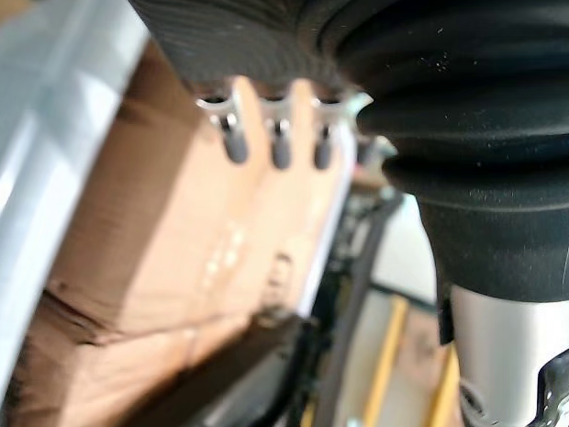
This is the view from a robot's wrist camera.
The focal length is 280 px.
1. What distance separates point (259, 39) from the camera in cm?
8 centimetres
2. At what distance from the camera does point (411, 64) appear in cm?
5 centimetres
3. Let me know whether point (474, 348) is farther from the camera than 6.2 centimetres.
yep
